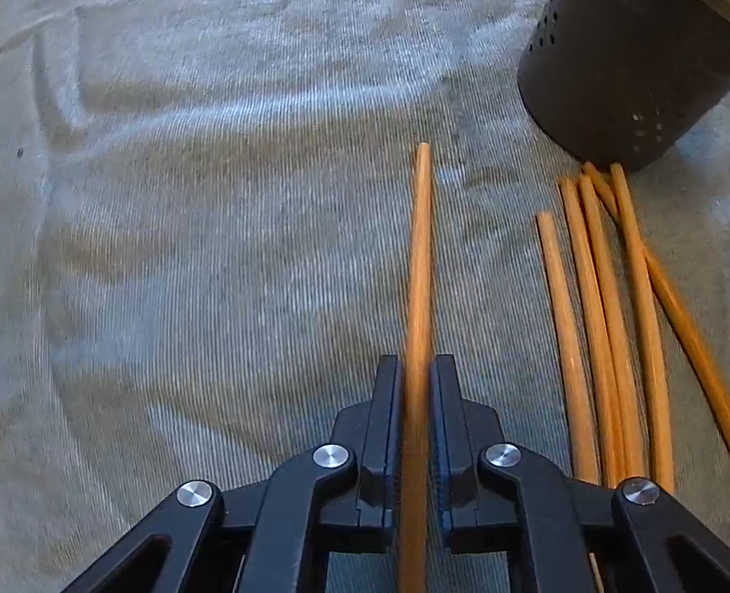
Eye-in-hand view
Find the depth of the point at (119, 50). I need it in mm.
Its depth is about 165 millimeters.
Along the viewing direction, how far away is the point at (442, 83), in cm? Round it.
I'd estimate 16 centimeters.
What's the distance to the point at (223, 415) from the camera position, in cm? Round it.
Maybe 13 centimeters.
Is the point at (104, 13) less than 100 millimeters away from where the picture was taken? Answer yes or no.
no
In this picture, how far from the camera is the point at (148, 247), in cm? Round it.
14 centimeters, roughly.
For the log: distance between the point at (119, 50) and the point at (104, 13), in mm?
My estimate is 43 millimeters.
